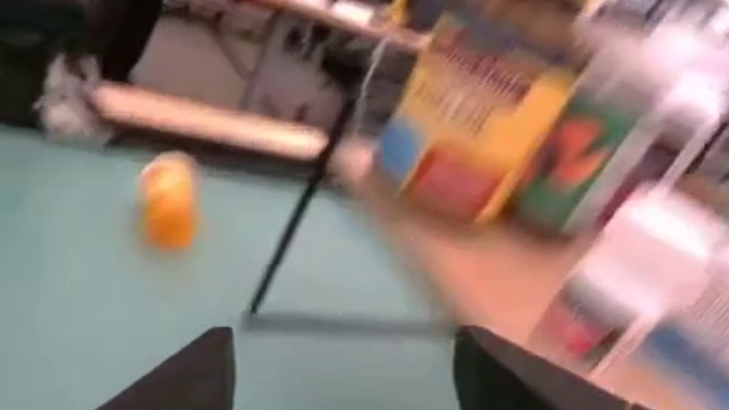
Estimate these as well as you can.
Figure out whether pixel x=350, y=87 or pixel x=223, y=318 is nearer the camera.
Pixel x=223, y=318.

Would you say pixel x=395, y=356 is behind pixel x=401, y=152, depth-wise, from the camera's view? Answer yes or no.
Yes.

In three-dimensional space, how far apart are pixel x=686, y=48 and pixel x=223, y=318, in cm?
31.5 cm.

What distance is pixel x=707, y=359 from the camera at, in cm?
26.0 cm.

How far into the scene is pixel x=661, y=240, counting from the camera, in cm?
22.6 cm.

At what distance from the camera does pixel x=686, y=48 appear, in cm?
35.4 cm.

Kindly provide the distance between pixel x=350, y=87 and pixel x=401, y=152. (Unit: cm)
298.2 cm.

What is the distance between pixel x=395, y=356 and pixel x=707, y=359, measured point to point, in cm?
23.8 cm.

